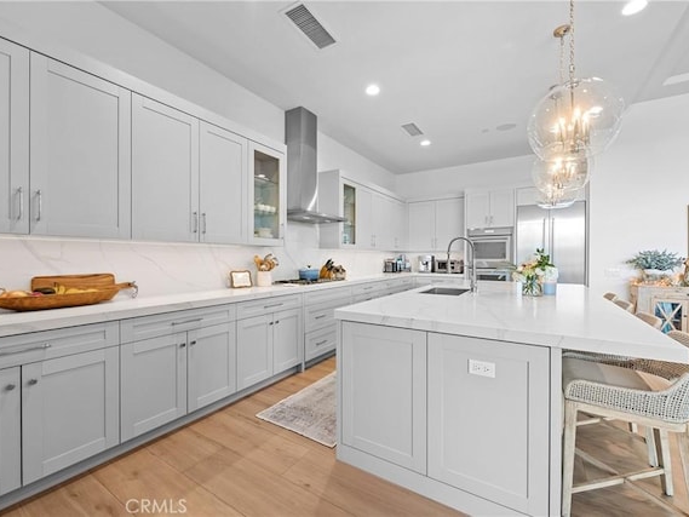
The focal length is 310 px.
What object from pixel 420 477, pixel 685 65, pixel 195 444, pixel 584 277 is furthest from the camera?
pixel 584 277

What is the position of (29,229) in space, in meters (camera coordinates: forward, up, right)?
(1.59, 0.16, -1.69)

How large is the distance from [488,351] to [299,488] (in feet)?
3.95

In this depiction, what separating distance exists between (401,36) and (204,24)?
5.01 ft

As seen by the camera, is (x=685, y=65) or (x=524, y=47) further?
(x=685, y=65)

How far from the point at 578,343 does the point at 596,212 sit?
4274 millimetres

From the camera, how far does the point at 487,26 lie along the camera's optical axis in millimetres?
2363

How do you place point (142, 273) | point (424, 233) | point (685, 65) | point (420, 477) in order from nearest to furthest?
point (420, 477) → point (142, 273) → point (685, 65) → point (424, 233)

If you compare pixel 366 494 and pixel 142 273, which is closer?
pixel 366 494

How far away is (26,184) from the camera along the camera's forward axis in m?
1.57

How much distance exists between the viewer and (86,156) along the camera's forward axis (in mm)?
1810

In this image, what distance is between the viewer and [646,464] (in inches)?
73.1

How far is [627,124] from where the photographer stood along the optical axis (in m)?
4.26

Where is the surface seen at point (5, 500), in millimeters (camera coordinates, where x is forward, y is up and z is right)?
(1397, -1149, -1610)

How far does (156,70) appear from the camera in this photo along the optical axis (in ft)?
8.06

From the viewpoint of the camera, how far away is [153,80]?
2.43 meters

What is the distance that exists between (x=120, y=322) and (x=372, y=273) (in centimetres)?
441

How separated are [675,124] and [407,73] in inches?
146

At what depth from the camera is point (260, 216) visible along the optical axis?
3.12 meters

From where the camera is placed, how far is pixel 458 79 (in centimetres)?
309

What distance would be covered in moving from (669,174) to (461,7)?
388 centimetres

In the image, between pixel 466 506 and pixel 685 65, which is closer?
pixel 466 506

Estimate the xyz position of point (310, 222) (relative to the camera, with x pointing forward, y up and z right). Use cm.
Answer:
(415, 49, -47)
